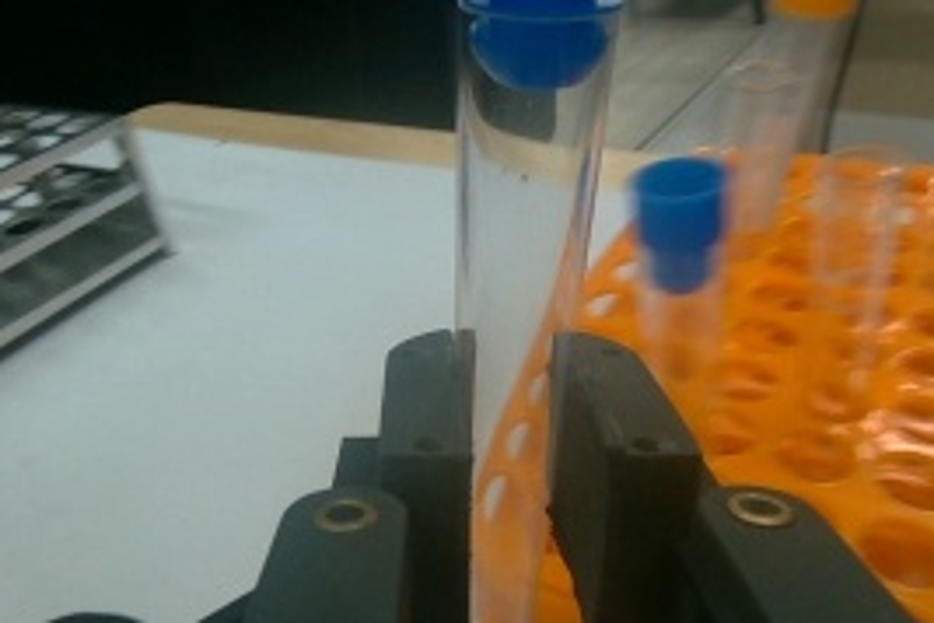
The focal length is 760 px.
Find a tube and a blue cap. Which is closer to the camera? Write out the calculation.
Tube: at (536, 29), depth ≈ 6.3 cm
Blue cap: at (680, 183), depth ≈ 12.6 cm
Compare the depths: 6.3 < 12.6
Answer: tube
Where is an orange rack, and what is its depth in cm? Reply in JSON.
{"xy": [900, 467], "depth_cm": 17.6}
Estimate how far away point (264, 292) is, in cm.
36.7
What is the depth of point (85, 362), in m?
0.336
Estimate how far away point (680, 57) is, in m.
2.818
